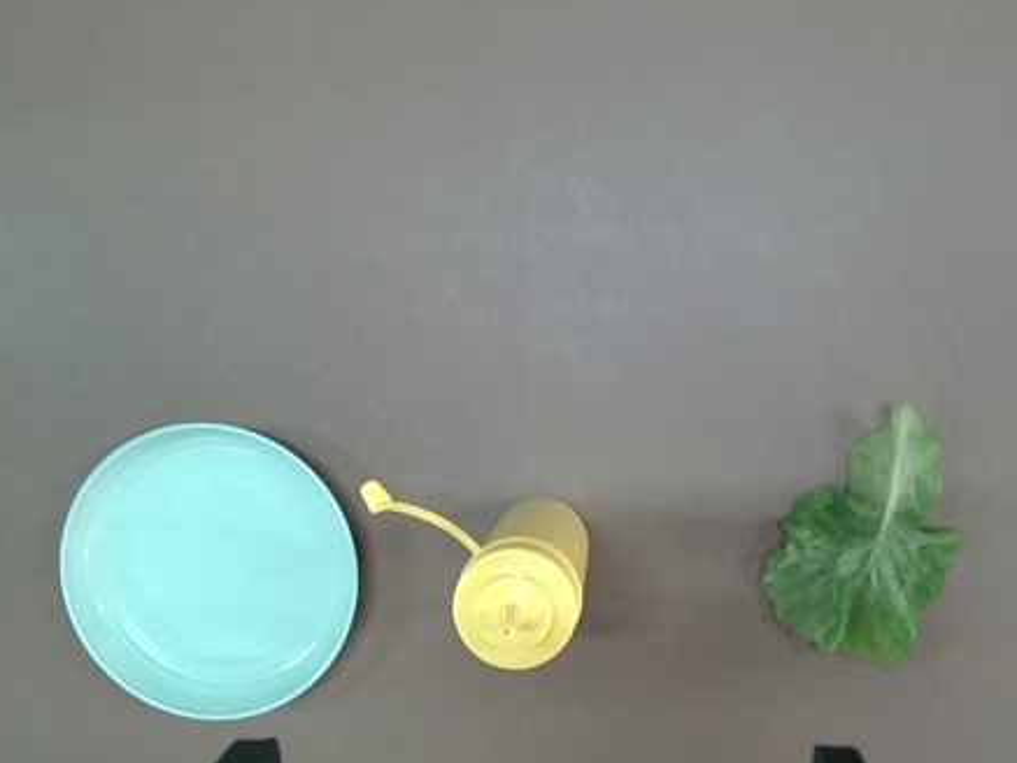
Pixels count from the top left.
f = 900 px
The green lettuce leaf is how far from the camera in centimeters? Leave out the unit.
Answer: 58.0
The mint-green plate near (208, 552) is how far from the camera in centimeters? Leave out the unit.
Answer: 60.3
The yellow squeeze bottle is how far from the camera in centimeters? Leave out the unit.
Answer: 43.3
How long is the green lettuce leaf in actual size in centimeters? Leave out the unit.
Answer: 15.9
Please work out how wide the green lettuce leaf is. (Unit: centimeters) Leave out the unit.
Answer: 10.2
